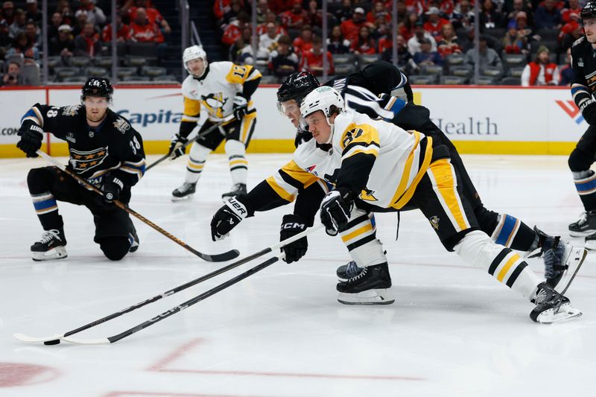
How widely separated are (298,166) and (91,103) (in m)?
1.55

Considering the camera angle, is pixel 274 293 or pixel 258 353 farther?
pixel 274 293

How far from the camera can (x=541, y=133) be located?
16412 mm

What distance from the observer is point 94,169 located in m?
7.64

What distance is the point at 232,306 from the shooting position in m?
5.99

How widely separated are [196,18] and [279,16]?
98cm

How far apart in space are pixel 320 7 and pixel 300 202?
37.3 ft

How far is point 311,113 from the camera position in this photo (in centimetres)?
537

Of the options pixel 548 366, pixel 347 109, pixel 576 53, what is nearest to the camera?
pixel 548 366

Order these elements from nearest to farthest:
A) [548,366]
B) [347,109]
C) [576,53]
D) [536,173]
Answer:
[548,366], [347,109], [576,53], [536,173]

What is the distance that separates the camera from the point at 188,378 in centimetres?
445

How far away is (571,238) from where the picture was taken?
861cm

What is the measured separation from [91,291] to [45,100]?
1008cm

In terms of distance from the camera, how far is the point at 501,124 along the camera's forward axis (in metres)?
16.5

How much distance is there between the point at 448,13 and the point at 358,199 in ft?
38.8

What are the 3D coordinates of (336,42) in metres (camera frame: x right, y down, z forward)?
(0.42, -1.72, 17.25)

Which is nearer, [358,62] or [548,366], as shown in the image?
[548,366]

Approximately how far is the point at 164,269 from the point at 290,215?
4.84ft

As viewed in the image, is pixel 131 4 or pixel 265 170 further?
pixel 131 4

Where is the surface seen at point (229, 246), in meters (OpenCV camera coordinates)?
(-0.37, 0.25, 8.34)

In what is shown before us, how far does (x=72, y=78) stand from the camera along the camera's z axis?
16.5 m

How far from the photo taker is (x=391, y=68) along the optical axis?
22.2 ft

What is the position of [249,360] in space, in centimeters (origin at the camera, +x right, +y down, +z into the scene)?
(-15, 49, 473)
